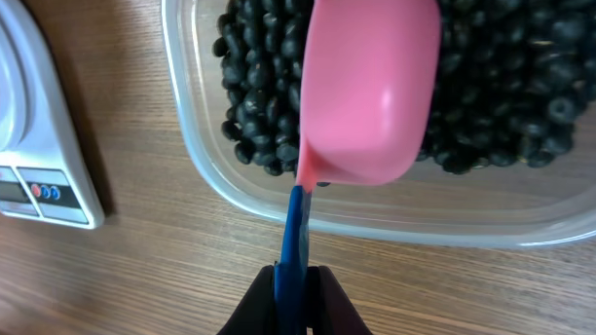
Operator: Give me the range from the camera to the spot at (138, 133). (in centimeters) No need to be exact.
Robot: 24 centimeters.
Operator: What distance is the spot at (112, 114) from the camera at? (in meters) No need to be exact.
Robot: Depth: 0.25 meters.
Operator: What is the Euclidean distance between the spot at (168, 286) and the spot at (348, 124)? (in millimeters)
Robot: 269 millimeters or so.
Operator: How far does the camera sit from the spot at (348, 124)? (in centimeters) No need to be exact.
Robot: It's about 11 centimeters away.
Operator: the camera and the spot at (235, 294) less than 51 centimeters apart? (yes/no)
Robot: Yes
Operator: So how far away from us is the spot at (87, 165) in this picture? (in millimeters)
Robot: Roughly 280 millimeters.
